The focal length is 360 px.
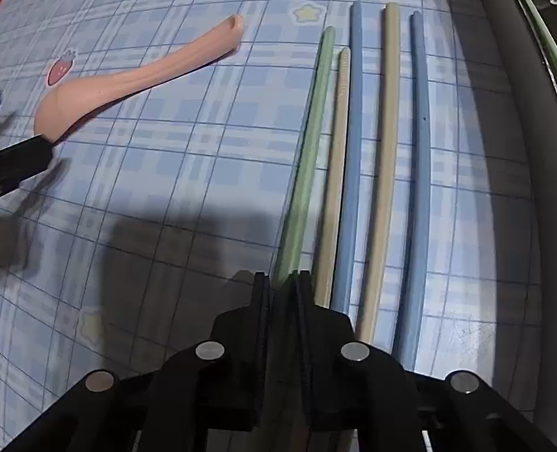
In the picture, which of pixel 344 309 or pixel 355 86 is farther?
pixel 355 86

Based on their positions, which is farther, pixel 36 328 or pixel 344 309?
pixel 36 328

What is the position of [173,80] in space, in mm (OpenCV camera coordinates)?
(-55, -75, 171)

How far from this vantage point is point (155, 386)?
69 mm

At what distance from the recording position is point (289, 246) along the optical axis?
0.136 metres

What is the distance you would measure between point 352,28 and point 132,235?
0.478ft

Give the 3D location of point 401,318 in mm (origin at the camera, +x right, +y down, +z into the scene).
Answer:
(44, 34, 121)

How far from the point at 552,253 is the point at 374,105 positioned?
9.6 cm

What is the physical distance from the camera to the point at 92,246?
6.19 inches

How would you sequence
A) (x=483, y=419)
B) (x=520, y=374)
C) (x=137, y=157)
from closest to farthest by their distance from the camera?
(x=483, y=419)
(x=520, y=374)
(x=137, y=157)

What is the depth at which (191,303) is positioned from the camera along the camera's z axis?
0.141 metres

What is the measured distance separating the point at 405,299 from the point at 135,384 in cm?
9.3

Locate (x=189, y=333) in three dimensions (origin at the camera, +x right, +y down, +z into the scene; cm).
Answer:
(-3.6, 4.4, 13.8)

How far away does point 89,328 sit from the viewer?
0.483 feet

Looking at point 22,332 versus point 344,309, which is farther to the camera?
point 22,332

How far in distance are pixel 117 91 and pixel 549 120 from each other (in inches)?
7.89

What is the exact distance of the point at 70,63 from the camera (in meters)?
0.198

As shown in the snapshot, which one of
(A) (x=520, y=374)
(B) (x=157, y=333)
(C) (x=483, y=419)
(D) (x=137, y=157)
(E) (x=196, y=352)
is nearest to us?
(C) (x=483, y=419)

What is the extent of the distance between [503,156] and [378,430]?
0.402ft

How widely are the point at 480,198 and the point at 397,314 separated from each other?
0.183ft

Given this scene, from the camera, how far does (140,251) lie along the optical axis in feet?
0.495

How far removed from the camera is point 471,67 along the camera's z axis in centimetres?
13.9

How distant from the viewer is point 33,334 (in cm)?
15.4
